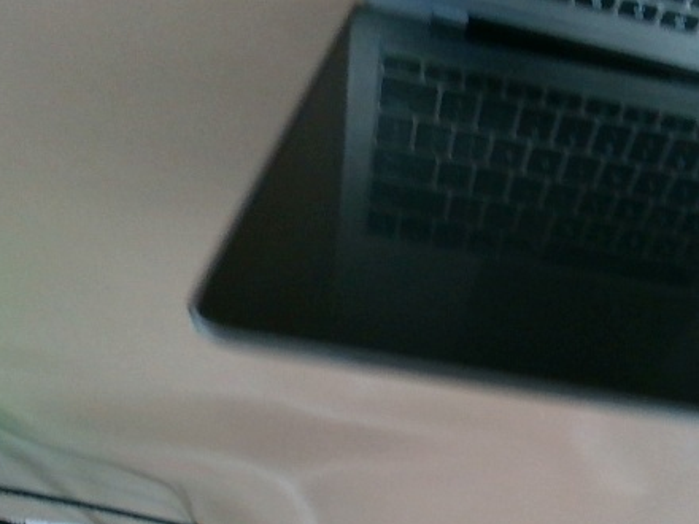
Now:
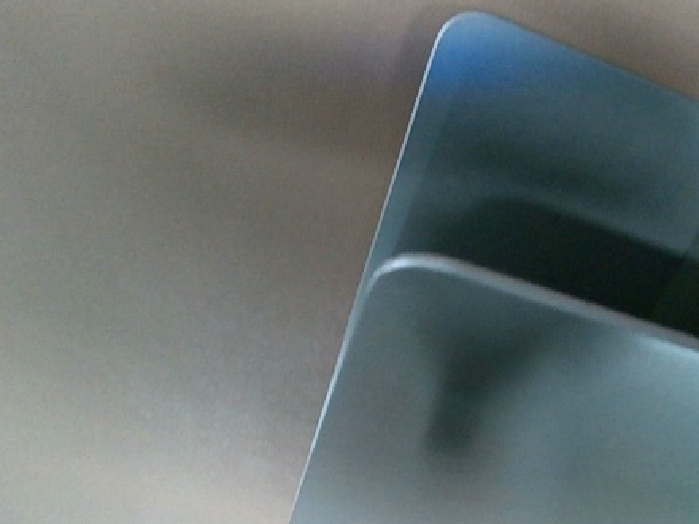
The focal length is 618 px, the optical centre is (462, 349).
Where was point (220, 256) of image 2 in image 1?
out of view
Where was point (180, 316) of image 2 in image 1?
out of view
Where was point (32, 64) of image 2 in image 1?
out of view
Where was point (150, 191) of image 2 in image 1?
out of view
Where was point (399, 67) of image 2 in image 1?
out of view
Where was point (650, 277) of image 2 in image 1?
out of view
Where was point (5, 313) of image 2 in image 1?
out of view
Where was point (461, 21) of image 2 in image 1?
out of view
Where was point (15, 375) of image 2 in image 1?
out of view
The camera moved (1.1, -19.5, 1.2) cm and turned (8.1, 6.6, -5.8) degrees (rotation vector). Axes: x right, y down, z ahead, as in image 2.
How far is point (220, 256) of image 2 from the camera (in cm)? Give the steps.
Same point in image 1: out of view, so can't triangulate
Estimated depth: about 18.7 cm
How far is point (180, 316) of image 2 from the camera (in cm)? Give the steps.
Same point in image 1: out of view, so can't triangulate
Estimated depth: about 20.0 cm
